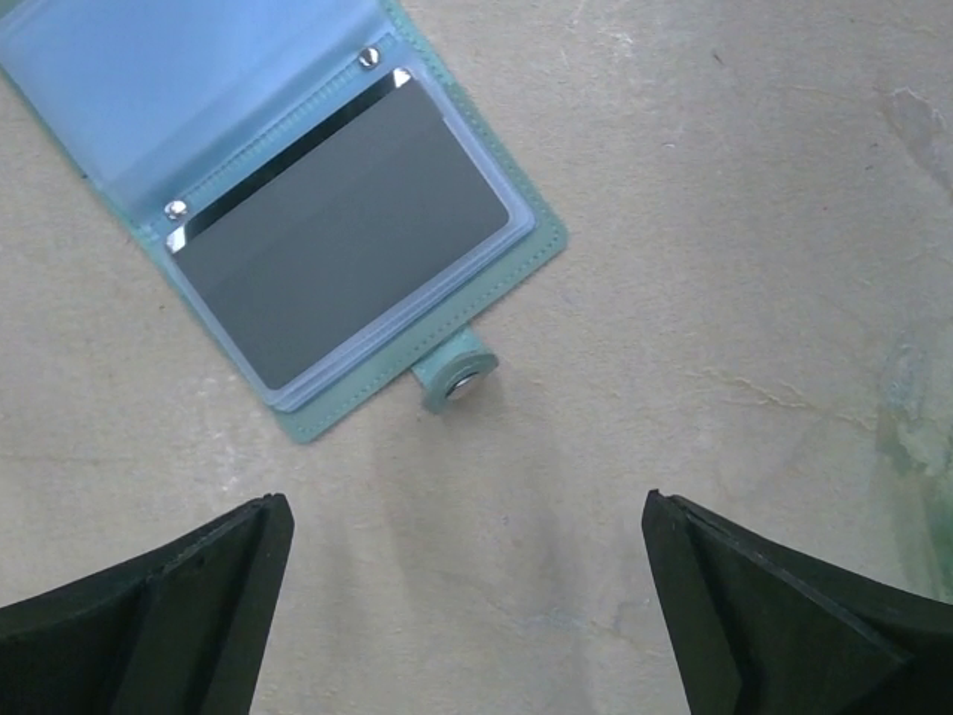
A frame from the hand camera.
Robot, how far are your fingertips from the card holder at (268, 127)?
=> 125 millimetres.
